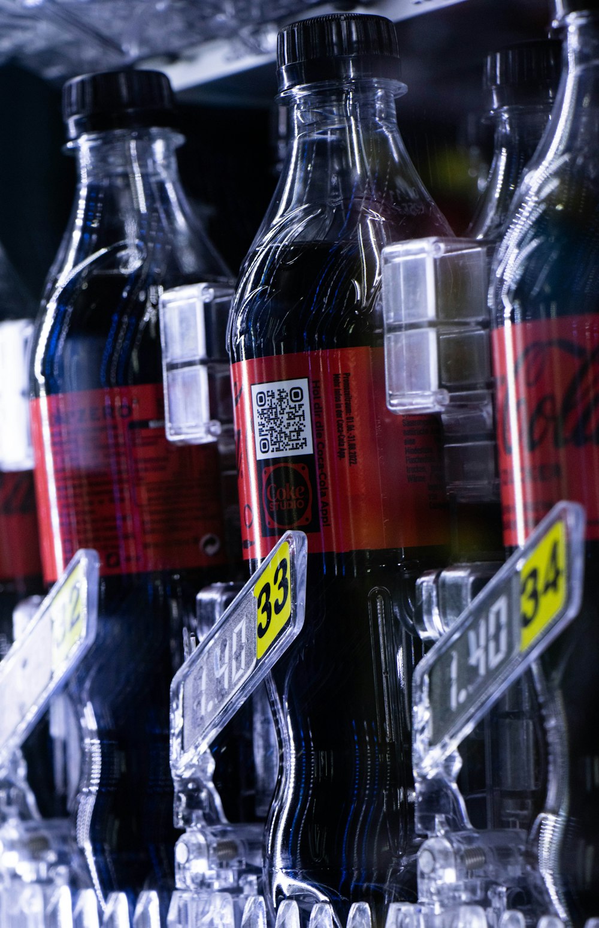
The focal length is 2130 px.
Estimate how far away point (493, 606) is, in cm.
45.9
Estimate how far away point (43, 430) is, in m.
0.587
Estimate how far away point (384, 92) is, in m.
0.544
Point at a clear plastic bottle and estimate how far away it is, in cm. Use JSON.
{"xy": [339, 462], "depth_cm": 51.1}
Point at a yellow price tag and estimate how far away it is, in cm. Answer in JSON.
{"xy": [543, 584], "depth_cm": 44.8}
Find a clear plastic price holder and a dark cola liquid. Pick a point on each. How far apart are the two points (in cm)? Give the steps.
Clear plastic price holder: pixel (216, 707), depth ≈ 51.4 cm
Dark cola liquid: pixel (342, 617), depth ≈ 52.7 cm
Offset across the image ≈ 3.7 cm
Depth offset = 52.7 - 51.4 = 1.3 cm
Total distance = √(offset across the image² + depth offset²) = √(3.7² + 1.3²) = 3.9 cm
